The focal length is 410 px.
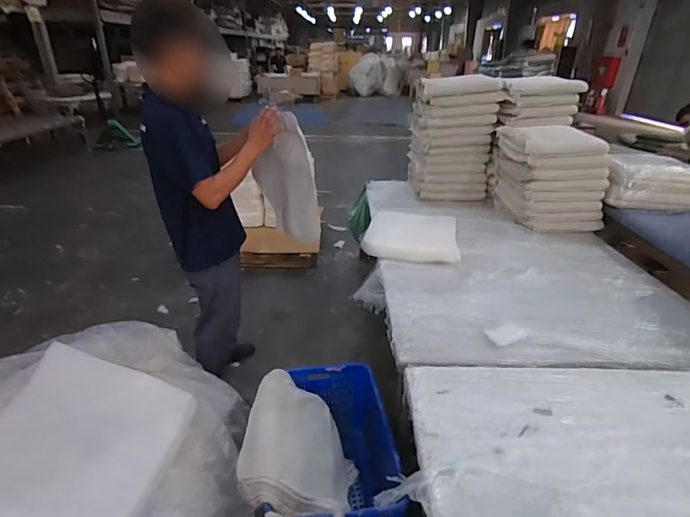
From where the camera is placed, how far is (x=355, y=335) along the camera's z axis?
8.253ft

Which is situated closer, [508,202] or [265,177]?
[265,177]

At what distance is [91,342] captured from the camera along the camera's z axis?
1490 millimetres

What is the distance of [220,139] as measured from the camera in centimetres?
162.1

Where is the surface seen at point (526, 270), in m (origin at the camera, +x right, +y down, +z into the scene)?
(0.811, 0.054, 1.880)

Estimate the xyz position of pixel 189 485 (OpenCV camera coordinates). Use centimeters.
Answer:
(-48.4, 70.5, 126.2)

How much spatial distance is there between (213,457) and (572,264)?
1.705m

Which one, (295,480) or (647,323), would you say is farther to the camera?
(647,323)

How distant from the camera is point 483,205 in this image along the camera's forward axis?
2.664m

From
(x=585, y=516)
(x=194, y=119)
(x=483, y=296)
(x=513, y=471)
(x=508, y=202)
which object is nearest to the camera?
(x=585, y=516)

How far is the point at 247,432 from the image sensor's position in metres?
1.381

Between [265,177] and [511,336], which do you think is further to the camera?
[265,177]

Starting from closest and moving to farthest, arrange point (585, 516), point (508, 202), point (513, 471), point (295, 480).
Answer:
point (585, 516) < point (513, 471) < point (295, 480) < point (508, 202)

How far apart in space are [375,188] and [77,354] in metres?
1.970

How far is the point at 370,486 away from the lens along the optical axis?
62.77 inches

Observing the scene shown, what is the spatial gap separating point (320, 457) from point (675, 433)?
985 millimetres

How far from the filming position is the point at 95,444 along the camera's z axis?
4.313ft

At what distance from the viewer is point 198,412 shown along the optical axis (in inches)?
56.17

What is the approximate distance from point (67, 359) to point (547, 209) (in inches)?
89.57

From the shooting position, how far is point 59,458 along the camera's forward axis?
1.264m

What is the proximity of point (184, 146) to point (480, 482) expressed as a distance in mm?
1264

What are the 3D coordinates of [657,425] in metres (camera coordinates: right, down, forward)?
(0.822, 0.441, 1.120)

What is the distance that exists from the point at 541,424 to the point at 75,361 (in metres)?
1.481
